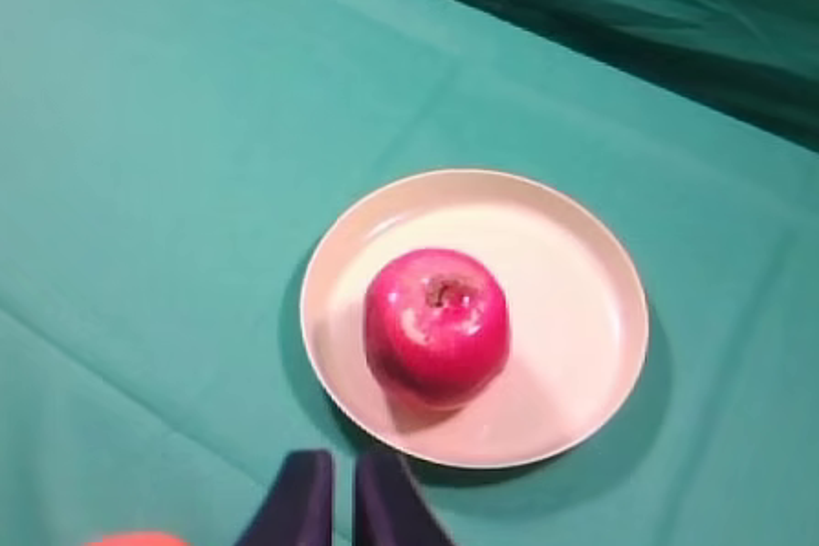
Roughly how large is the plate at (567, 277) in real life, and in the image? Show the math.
Actual size ≈ 18.6 cm
Opposite edges: (301, 318), (647, 318)
Size in the image = 647 - 301 = 346 px
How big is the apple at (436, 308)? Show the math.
Actual size ≈ 8.0 cm
Opposite edges: (436, 248), (436, 409)
Size in the image = 409 - 248 = 161 px
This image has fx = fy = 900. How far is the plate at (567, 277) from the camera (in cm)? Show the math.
Depth = focal length * actual size / size in the image = 900 * 18.6 / 346 = 48.4 cm
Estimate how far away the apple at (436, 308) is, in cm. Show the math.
Depth = focal length * actual size / size in the image = 900 * 8.0 / 161 = 44.7 cm
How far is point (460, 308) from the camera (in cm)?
43.0
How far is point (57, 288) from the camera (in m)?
0.533
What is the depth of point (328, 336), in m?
0.501
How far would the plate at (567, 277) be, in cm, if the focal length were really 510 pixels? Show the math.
Depth = focal length * actual size / size in the image = 510 * 18.6 / 346 = 27.4 cm
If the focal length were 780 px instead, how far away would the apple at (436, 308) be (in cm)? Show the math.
Depth = focal length * actual size / size in the image = 780 * 8.0 / 161 = 38.8 cm
